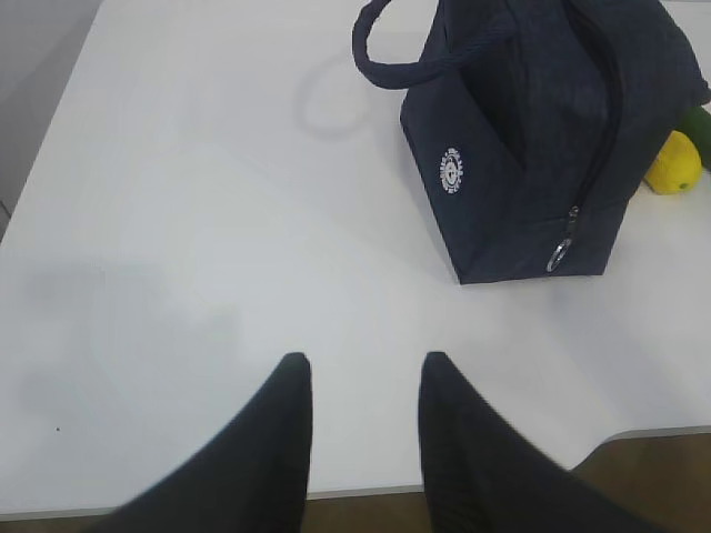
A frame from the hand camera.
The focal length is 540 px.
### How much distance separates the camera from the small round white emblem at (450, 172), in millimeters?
409

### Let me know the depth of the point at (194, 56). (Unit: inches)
22.6

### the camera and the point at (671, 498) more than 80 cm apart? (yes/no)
No

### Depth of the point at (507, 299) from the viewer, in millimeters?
415

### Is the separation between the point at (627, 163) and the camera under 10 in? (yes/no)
No

